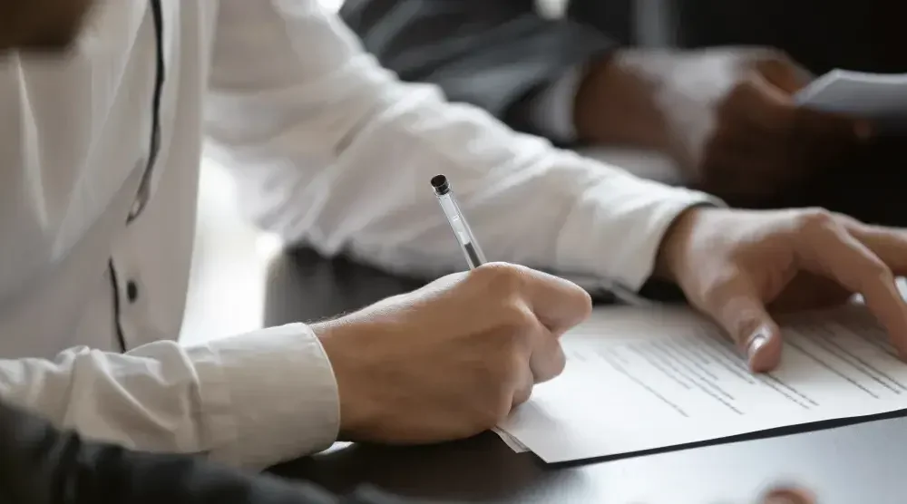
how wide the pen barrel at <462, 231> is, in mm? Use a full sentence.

Measured across, the pen barrel at <462, 231> comes to 10 millimetres.

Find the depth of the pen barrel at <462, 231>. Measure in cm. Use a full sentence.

Looking through the camera, the pen barrel at <462, 231> is about 83.8 centimetres away.

